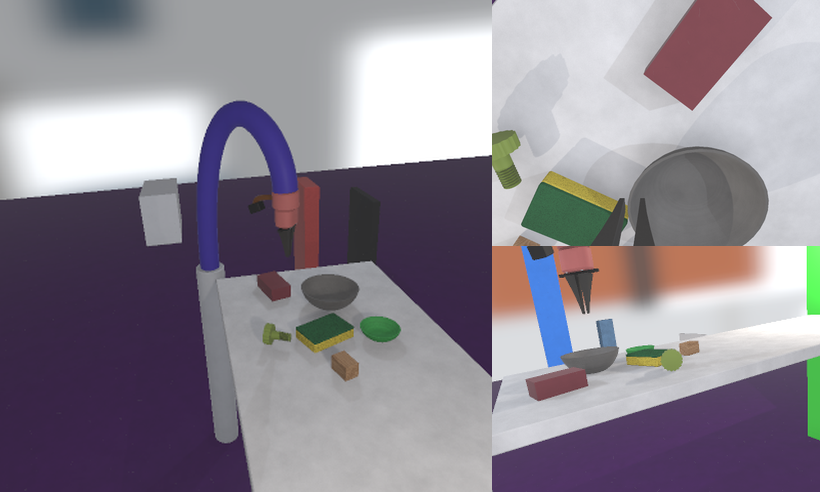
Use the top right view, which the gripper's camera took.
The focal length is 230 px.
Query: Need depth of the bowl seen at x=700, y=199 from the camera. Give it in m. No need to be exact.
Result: About 0.30 m.
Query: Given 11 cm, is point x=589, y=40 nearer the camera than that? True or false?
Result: False.
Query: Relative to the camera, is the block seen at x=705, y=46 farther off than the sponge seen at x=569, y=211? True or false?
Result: False.
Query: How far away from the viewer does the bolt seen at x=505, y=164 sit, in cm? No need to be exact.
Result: About 26 cm.
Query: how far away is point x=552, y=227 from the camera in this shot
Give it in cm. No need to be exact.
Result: About 29 cm.
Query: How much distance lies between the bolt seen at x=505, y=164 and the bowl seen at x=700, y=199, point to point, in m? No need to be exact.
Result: About 0.23 m.
